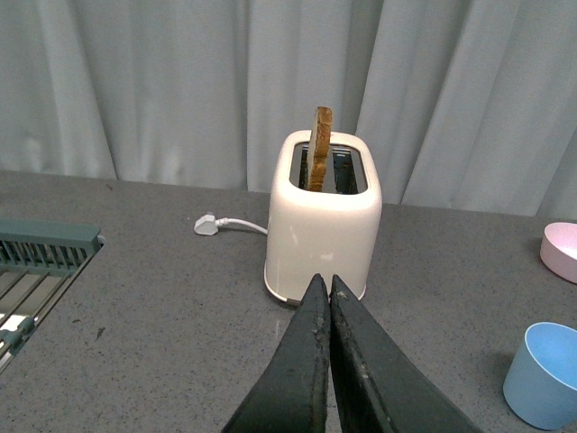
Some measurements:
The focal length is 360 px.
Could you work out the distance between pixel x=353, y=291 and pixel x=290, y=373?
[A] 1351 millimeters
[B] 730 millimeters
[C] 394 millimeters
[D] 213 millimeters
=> [C]
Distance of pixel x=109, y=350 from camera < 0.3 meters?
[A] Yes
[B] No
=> [B]
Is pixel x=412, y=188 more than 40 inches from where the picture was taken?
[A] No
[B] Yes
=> [A]
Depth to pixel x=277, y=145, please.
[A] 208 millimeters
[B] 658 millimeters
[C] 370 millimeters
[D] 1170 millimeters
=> [B]
